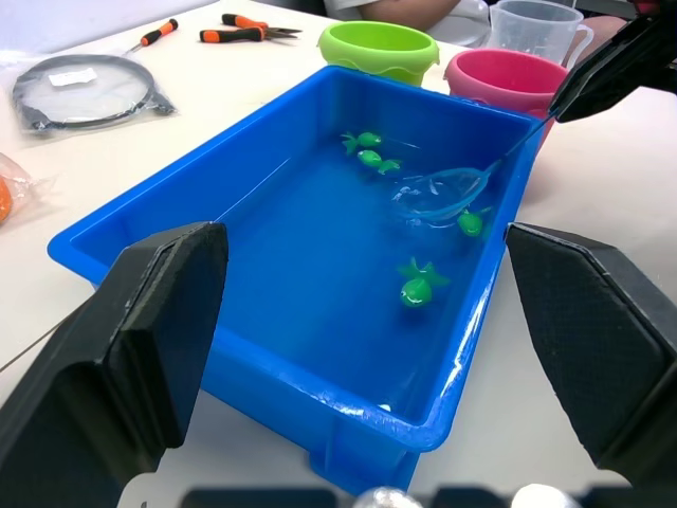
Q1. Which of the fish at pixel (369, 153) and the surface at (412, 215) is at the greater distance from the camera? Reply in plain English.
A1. The fish at pixel (369, 153), it's more distant.

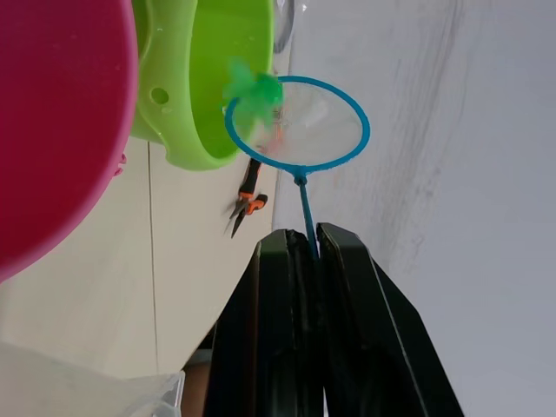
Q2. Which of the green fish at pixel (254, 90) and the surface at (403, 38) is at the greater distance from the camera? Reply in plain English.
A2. The surface at (403, 38), it's more distant.

